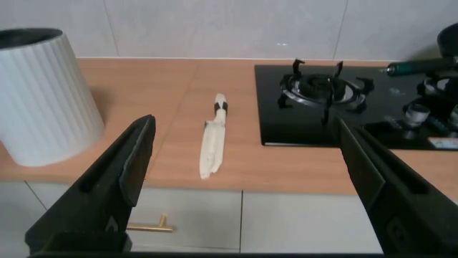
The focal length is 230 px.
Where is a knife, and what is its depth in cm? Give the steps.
Position in the image: (215, 136)
Opposite edges: (203, 135), (225, 138)
Span in the image = sqrt((225 - 203)**2 + (138 - 135)**2) = 22 px
Real span ~ 4.0 cm
Depth = focal length * real span / span in the image = 230 * 4.0 / 22 = 41.8 cm
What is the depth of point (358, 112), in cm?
53.3
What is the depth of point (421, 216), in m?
0.066
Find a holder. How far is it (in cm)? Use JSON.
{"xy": [43, 93], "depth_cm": 36.1}
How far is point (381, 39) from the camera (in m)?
0.861
